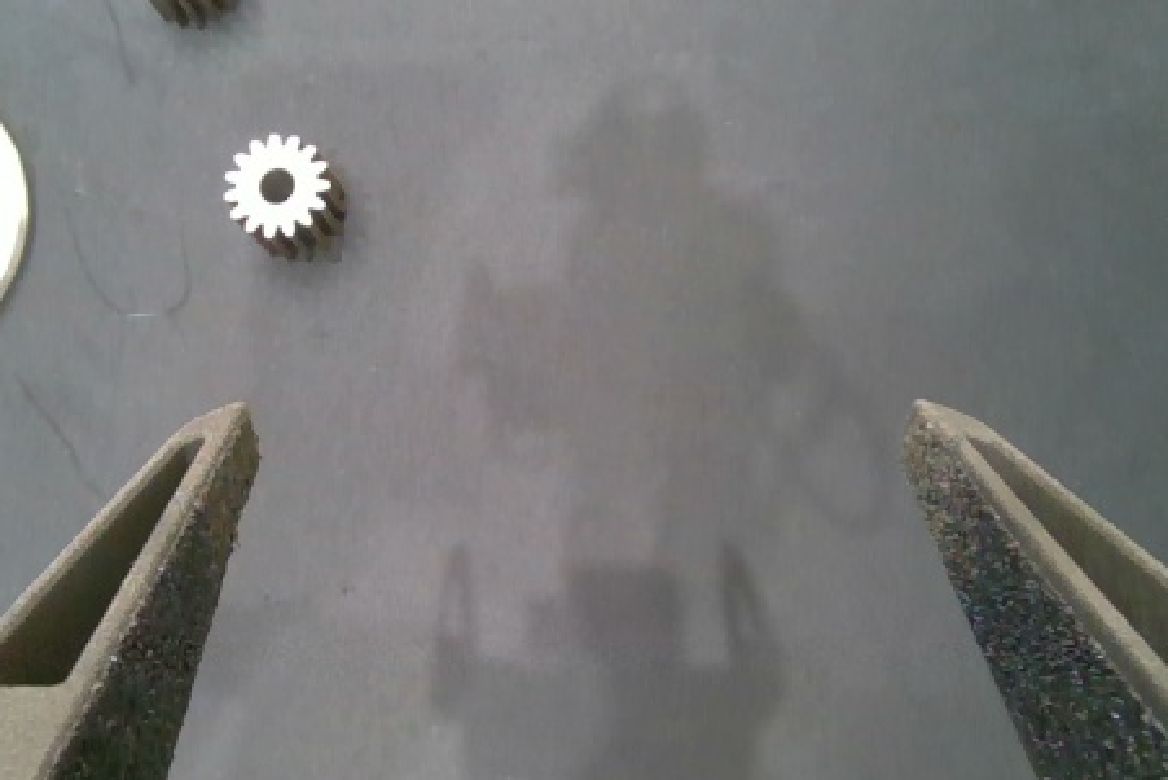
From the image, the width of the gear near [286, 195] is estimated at 2 inches.
